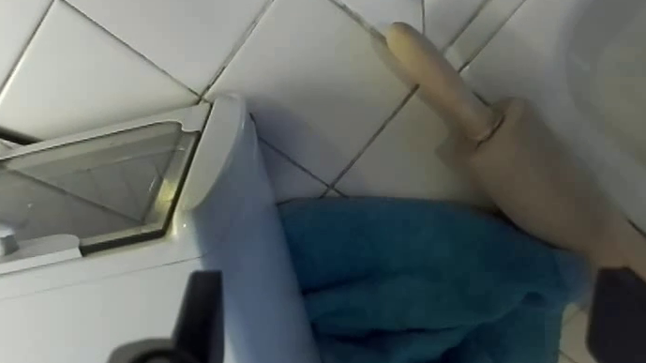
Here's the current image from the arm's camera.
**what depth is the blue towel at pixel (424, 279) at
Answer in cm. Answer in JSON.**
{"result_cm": 50.8}

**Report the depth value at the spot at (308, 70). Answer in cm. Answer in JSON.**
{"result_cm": 46.5}

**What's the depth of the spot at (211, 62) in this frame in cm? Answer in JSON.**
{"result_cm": 45.9}

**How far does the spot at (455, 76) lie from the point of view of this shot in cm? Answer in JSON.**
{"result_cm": 43.6}

